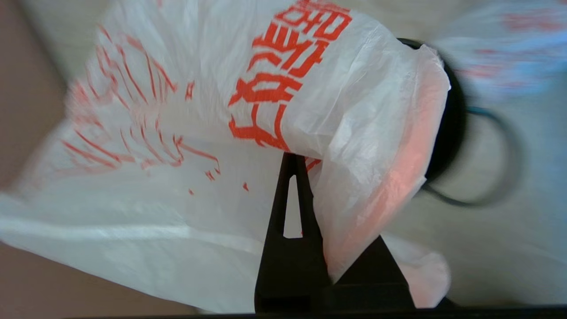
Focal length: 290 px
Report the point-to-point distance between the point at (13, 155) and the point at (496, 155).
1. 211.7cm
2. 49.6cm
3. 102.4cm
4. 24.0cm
3.
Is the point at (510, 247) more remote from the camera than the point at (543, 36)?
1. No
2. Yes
2.
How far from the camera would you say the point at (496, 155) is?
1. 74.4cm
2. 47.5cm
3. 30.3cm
1.
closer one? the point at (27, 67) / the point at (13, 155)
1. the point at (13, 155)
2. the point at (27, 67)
1.
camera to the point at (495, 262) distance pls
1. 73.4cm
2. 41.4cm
1.
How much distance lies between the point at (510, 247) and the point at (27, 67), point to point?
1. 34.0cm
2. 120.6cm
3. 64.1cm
2.
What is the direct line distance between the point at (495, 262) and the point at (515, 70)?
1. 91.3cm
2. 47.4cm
2.
